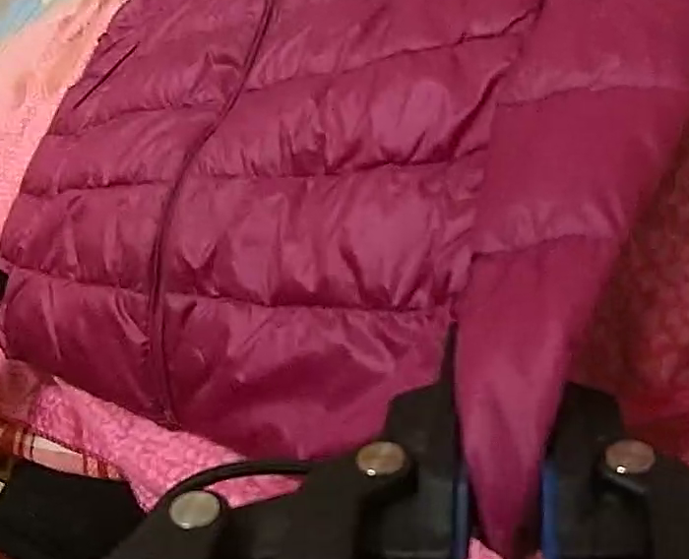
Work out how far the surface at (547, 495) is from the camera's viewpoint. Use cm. 7.6
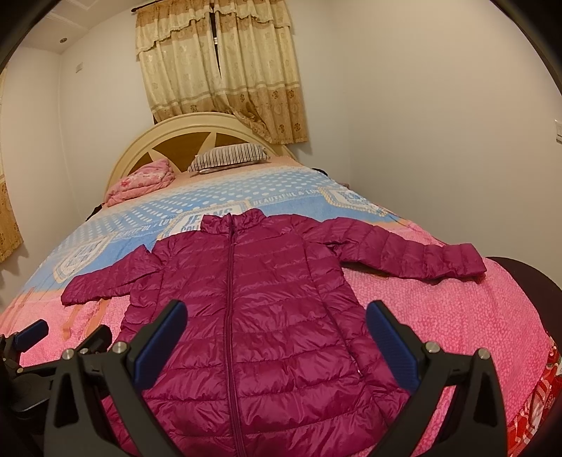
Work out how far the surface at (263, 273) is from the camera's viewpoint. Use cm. 42.6
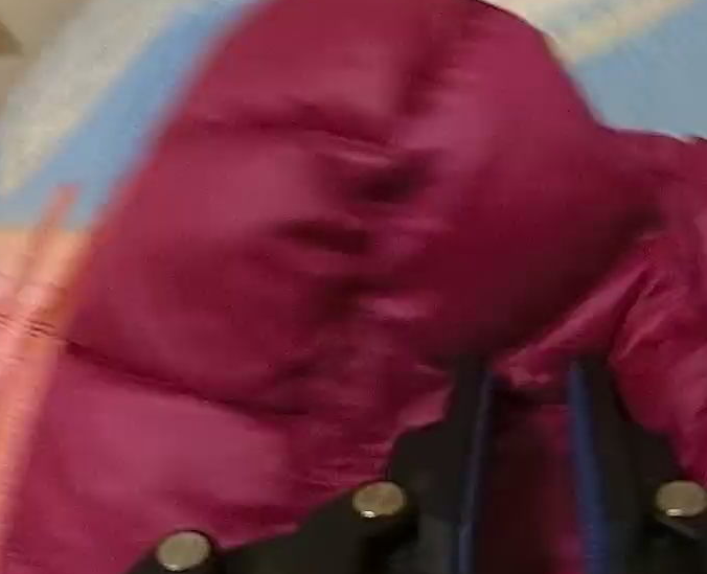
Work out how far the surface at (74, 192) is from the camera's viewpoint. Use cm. 47.9
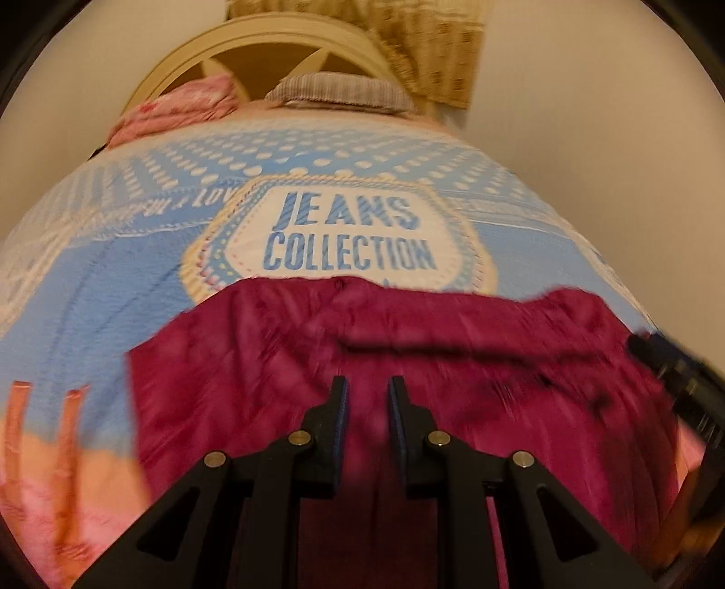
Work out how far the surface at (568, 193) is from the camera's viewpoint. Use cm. 113.6
